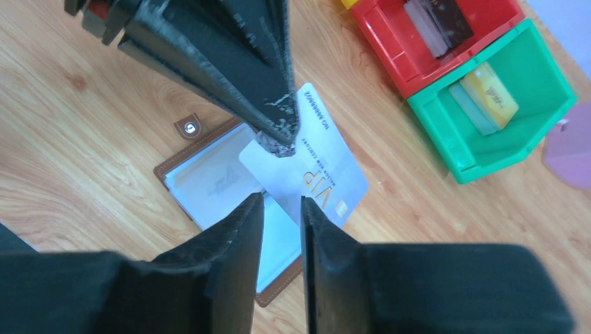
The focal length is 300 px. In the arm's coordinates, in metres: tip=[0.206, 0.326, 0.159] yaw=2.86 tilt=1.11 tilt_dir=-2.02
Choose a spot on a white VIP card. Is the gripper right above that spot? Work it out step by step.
White VIP card: at (318, 174)
Spot straight below the gripper: (280, 201)
Offset right in the picture ≈ 0.022 m
Offset up in the picture ≈ 0.016 m
Picture right, in the arm's axes = (cos(yaw), sin(yaw)) = (cos(2.86), sin(2.86)) = (-0.961, 0.278)
Picture up, in the arm's axes = (-sin(yaw), cos(yaw)) = (-0.278, -0.961)
Move = offset right × picture right + offset up × picture up = 0.022 × (-0.961, 0.278) + 0.016 × (-0.278, -0.961) = (-0.026, -0.009) m
New position = tip + move = (0.206, 0.326) + (-0.026, -0.009) = (0.180, 0.317) m
Distance to move = √((-0.026)² + (-0.009)²) = 0.028 m
Lined up (within 0.02 m)? 0.028 ≥ 0.02, so no
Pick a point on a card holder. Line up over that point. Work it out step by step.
Card holder: at (208, 137)
Spot straight below the gripper: (280, 201)
Offset right in the picture ≈ -0.032 m
Offset up in the picture ≈ 0.072 m
Picture right, in the arm's axes = (cos(yaw), sin(yaw)) = (cos(2.86), sin(2.86)) = (-0.961, 0.278)
Picture up, in the arm's axes = (-sin(yaw), cos(yaw)) = (-0.278, -0.961)
Move = offset right × picture right + offset up × picture up = -0.032 × (-0.961, 0.278) + 0.072 × (-0.278, -0.961) = (0.011, -0.078) m
New position = tip + move = (0.206, 0.326) + (0.011, -0.078) = (0.217, 0.248) m
Distance to move = √(0.011² + (-0.078)²) = 0.079 m
Already lined up (within 0.02 m)? 0.079 ≥ 0.02, so no
